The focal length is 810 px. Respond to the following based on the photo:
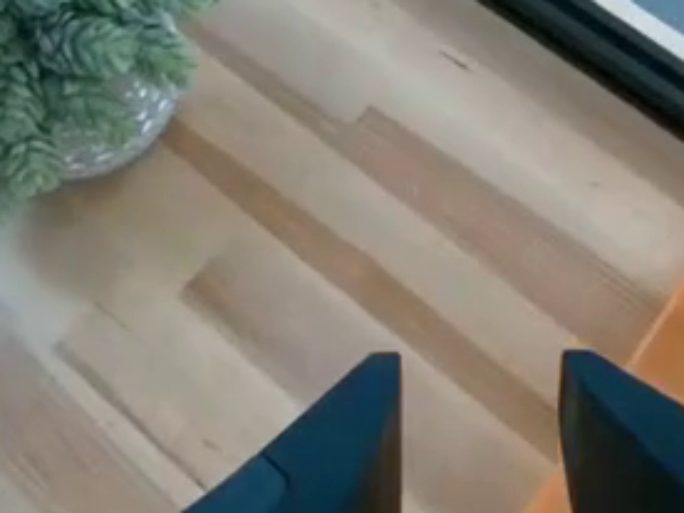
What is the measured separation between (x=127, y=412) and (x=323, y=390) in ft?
0.247

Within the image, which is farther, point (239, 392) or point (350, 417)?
point (239, 392)

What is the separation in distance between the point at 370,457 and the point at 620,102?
302 millimetres

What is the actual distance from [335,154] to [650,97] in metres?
0.135

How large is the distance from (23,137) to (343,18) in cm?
16.0

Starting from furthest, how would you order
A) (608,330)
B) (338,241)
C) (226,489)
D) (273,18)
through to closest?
(273,18) → (338,241) → (608,330) → (226,489)

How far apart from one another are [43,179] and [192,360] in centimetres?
9.3

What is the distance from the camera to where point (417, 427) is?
0.305 meters

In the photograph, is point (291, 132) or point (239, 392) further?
point (291, 132)

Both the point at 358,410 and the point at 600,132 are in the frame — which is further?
the point at 600,132

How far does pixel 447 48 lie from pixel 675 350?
0.529ft

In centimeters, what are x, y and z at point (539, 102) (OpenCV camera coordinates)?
(8.6, -6.7, 34.2)

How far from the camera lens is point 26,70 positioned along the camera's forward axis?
0.828 ft

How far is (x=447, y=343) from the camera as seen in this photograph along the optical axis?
31.4cm

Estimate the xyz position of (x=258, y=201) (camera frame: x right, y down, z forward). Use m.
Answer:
(-0.033, -0.023, 0.339)

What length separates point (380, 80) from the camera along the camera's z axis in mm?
351

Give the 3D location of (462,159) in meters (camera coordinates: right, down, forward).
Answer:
(0.051, -0.041, 0.337)

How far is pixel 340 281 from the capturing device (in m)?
0.325

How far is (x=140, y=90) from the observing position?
304 millimetres

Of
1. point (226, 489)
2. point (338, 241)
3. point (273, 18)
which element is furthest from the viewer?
point (273, 18)

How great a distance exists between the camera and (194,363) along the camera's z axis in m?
0.320

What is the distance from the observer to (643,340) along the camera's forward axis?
0.293 metres

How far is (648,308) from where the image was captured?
311mm
